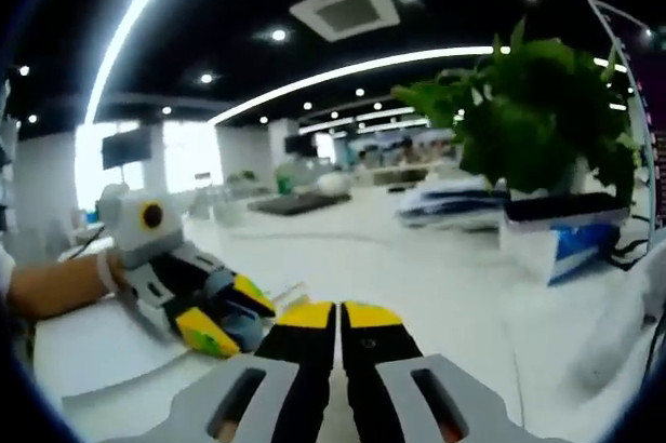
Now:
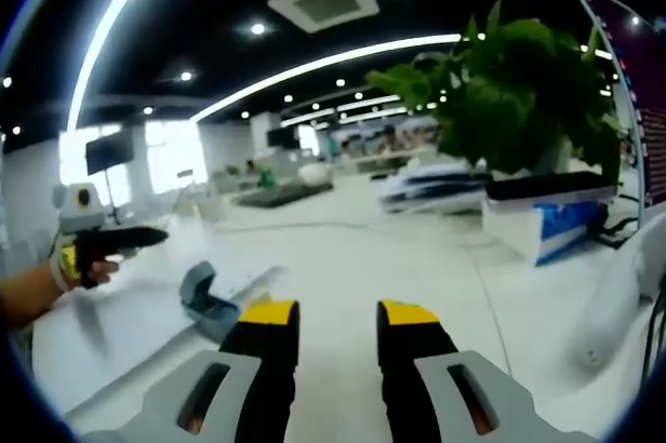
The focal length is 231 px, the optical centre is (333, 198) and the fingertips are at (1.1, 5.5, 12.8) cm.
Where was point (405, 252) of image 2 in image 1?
[423, 268]
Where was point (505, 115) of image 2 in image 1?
[526, 135]
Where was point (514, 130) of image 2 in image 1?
[534, 150]
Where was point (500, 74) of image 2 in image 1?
[521, 93]
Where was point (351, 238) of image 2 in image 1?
[370, 251]
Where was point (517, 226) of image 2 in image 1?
[533, 246]
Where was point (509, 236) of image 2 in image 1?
[525, 256]
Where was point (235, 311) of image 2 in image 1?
[253, 320]
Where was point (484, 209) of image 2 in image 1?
[502, 228]
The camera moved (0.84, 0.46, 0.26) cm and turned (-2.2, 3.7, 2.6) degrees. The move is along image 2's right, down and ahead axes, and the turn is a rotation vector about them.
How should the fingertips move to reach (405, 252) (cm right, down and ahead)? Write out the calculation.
In image 1: (423, 268)
Lens distortion: small
With the camera's turn undone = (423, 268) rotated by (2.2, -3.7, -2.6) degrees = (408, 253)
Shift in x = 408 − 405 = 3 px, too small to triangulate
Estimated depth ≈ 22.9 cm
Right of the camera ≈ 7.6 cm
Down from the camera ≈ 5.6 cm
Offset = (right, down, depth) − fingertips = (7.6, 5.6, 22.9) − (1.1, 5.5, 12.8) = (6.5, 0.1, 10.1) cm
If I closed now, would that point be between the fingertips? no
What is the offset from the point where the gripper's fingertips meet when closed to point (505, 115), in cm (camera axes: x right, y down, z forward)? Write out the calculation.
In image 1: (526, 135)
Lens distortion: too large to triangulate
Estimated depth ≈ 15.2 cm
Right of the camera ≈ 15.2 cm
Down from the camera ≈ -7.4 cm
Offset = (right, down, depth) − fingertips = (15.2, -7.4, 15.2) − (1.1, 5.5, 12.8) = (14.1, -12.9, 2.4) cm
If I closed now, would that point be between the fingertips? no
